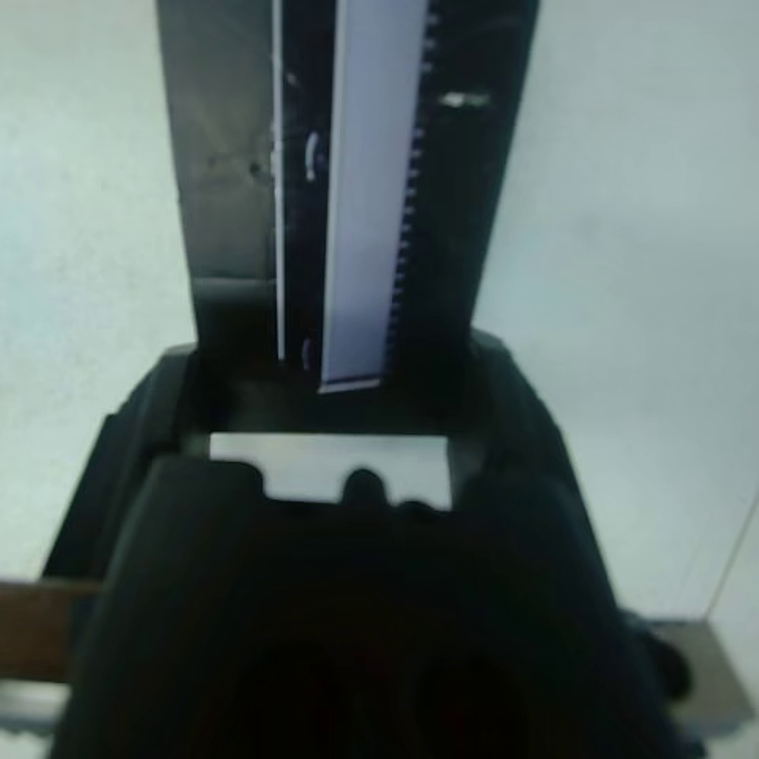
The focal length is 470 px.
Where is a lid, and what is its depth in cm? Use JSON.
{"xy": [345, 174], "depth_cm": 7.9}
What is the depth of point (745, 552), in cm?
17.7
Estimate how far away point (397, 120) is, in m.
0.075
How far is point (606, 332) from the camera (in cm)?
14.4
